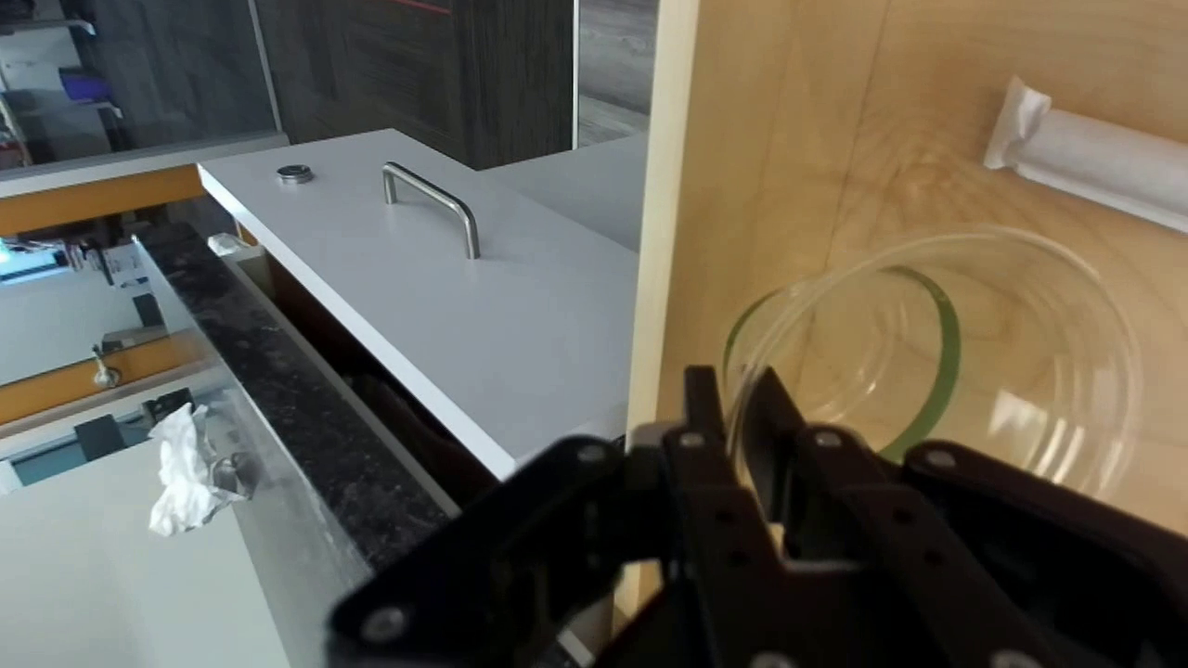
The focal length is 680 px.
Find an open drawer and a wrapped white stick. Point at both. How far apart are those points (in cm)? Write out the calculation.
Open drawer: at (496, 315), depth ≈ 35.0 cm
Wrapped white stick: at (1104, 157), depth ≈ 16.7 cm
Difference across the image ≈ 18.0 cm
Depth difference = 35.0 - 16.7 = 18.3 cm
Straight-line distance = sqrt(difference across the image^2 + depth difference^2) = sqrt(18.0^2 + 18.3^2) = 25.7 cm
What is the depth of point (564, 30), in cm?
141.9
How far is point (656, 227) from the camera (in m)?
0.177
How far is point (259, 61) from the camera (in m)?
2.897
